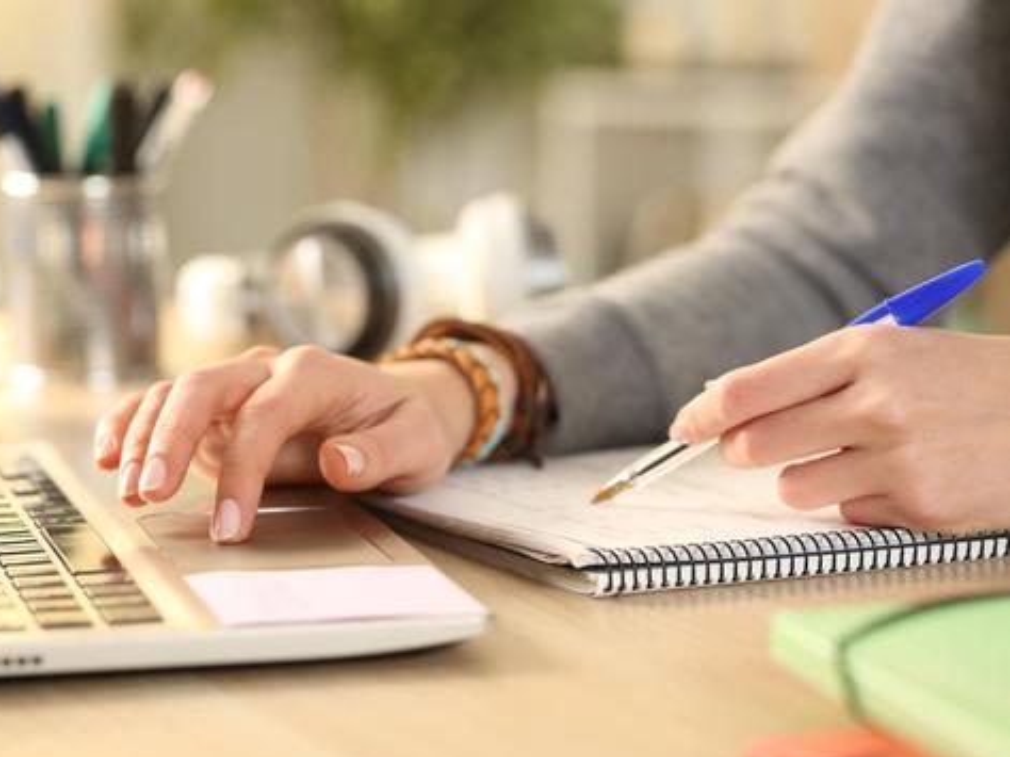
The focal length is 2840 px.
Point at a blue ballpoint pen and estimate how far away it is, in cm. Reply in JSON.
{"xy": [881, 312], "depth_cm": 88.3}
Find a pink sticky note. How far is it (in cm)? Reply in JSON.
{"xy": [331, 593], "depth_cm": 79.1}
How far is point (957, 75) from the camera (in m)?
1.201
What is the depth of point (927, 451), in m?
0.862
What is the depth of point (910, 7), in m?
1.215
